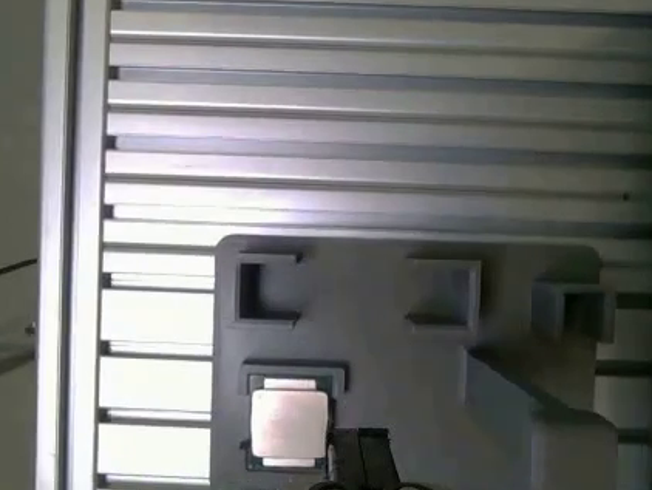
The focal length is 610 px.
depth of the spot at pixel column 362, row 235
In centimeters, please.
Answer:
35.2 cm from the camera.
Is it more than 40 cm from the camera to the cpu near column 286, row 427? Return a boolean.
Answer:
false
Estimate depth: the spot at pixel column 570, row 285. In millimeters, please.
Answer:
Depth: 311 mm.
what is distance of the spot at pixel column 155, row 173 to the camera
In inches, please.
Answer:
The camera is 13.9 in from the spot at pixel column 155, row 173.
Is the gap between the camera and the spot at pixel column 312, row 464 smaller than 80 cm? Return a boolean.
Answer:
true
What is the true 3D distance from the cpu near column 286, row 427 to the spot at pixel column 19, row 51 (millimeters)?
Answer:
The distance is about 1157 mm.
